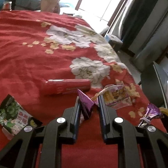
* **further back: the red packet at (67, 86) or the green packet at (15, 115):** the red packet
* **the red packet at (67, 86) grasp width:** 2.6 cm
